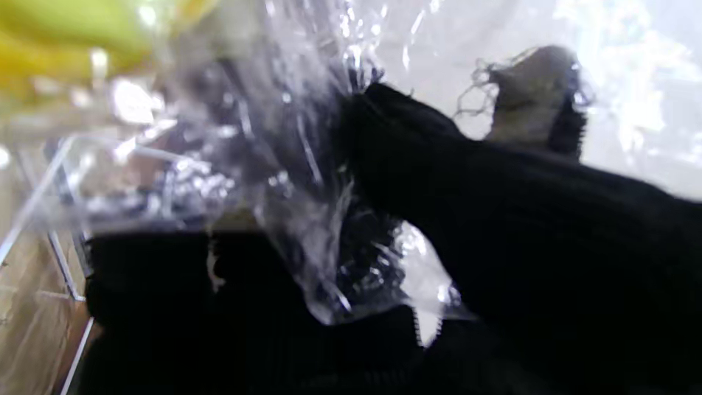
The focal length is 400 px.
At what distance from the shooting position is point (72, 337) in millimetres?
380

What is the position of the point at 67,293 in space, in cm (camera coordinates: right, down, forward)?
(-25.4, 8.6, 35.6)

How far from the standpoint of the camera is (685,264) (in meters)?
0.051

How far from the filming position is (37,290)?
291mm

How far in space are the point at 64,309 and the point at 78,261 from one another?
0.044 meters

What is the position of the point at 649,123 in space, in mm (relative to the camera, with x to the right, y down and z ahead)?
(444, -111, 604)

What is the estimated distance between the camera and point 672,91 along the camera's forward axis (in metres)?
0.629

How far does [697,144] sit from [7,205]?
81.6 centimetres

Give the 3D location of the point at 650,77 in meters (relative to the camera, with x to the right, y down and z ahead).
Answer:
(0.465, -0.188, 0.628)

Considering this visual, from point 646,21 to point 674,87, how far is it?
0.123m

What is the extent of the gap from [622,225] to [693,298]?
1.1cm

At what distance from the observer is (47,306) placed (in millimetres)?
317

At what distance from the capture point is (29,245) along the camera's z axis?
0.843 feet

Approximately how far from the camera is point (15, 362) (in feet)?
0.928

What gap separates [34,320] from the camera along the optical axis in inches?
11.77

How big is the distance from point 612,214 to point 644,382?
2.1cm

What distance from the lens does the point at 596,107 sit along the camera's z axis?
0.596 meters
